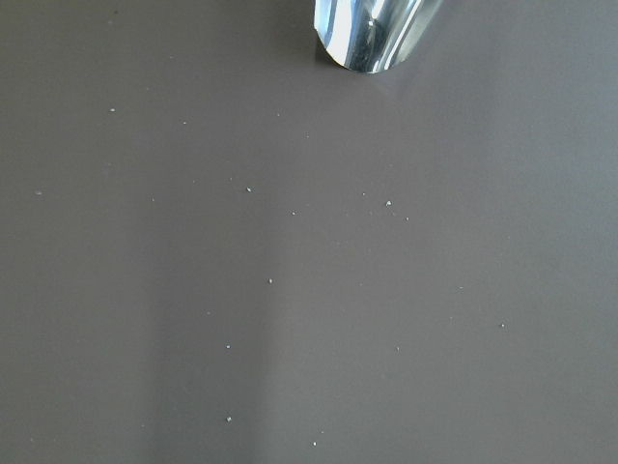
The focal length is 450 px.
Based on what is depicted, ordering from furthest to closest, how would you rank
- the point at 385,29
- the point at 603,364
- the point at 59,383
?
the point at 59,383
the point at 603,364
the point at 385,29

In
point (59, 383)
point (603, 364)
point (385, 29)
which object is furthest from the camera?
point (59, 383)

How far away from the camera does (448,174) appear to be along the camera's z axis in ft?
1.053

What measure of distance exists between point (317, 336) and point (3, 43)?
1.062 feet

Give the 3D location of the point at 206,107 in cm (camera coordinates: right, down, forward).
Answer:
(-7.7, -9.0, 32.9)

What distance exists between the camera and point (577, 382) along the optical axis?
32.4 cm

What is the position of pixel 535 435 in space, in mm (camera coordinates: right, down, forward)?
(166, 151, 328)

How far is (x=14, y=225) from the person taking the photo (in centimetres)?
34.2

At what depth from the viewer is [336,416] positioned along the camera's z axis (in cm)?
33.6

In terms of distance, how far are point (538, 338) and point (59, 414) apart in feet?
1.212

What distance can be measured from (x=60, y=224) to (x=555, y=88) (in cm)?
37.6

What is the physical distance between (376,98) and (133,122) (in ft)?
0.590

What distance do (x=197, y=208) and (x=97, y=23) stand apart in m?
0.155

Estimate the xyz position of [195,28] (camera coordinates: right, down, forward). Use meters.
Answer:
(-0.084, -0.148, 0.326)

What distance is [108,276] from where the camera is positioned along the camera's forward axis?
34.0 cm

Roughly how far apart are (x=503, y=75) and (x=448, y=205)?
9.8 cm

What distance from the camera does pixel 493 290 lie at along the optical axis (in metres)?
0.324

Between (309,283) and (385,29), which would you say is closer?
(385,29)

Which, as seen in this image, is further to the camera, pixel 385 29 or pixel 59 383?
pixel 59 383

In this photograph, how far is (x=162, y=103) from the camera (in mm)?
330

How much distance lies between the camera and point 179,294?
33.8 centimetres

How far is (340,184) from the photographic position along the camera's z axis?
326mm
